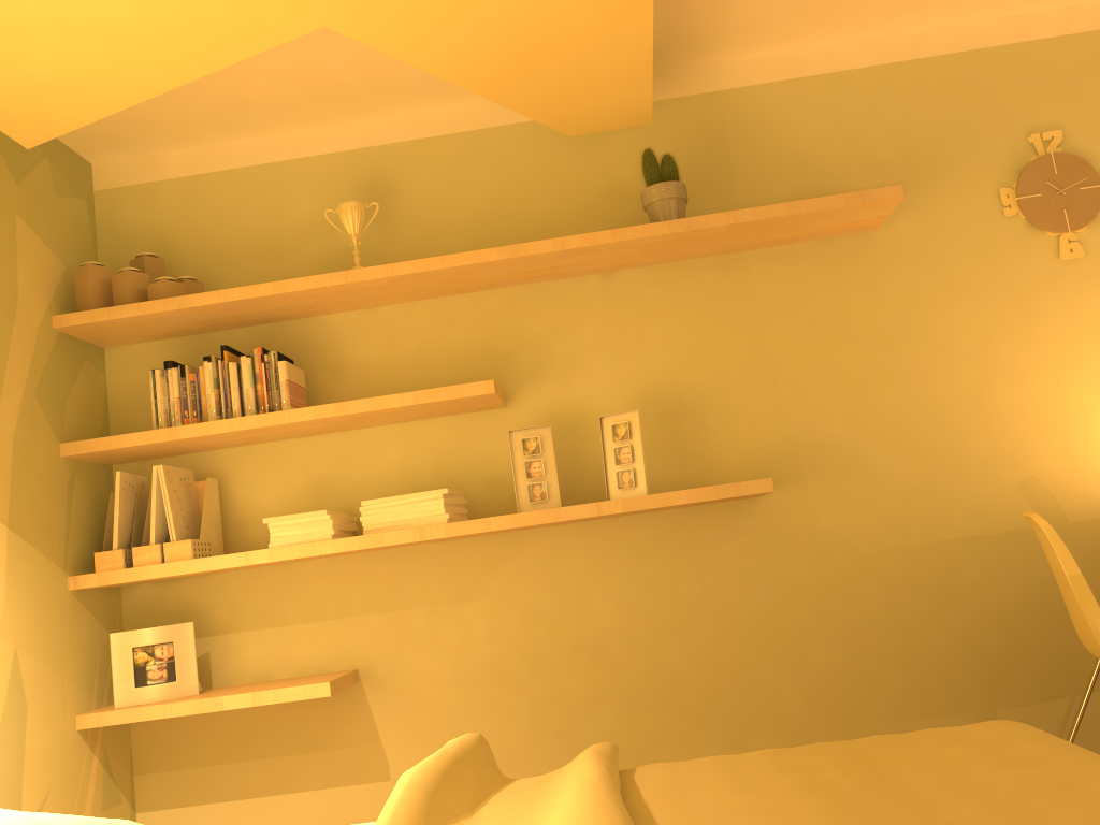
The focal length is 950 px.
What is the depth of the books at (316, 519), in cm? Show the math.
Edge pixels: (262, 521), (358, 516)
Real span ≈ 29.7 cm
Span in the image = √((358 - 262)² + (521 - 516)²) = 96 px
Depth = focal length × real span / span in the image = 950 × 29.7 / 96 = 293.9 cm
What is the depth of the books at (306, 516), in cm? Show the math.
Edge pixels: (264, 518), (349, 514)
Real span ≈ 26.2 cm
Span in the image = √((349 - 264)² + (518 - 514)²) = 85 px
Depth = focal length × real span / span in the image = 950 × 26.2 / 85 = 292.8 cm
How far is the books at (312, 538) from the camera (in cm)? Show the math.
Edge pixels: (269, 542), (355, 531)
Real span ≈ 26.7 cm
Span in the image = √((355 - 269)² + (542 - 531)²) = 87 px
Depth = focal length × real span / span in the image = 950 × 26.7 / 87 = 291.6 cm
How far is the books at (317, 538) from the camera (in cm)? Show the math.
Edge pixels: (269, 544), (354, 532)
Real span ≈ 26.4 cm
Span in the image = √((354 - 269)² + (544 - 532)²) = 86 px
Depth = focal length × real span / span in the image = 950 × 26.4 / 86 = 291.6 cm
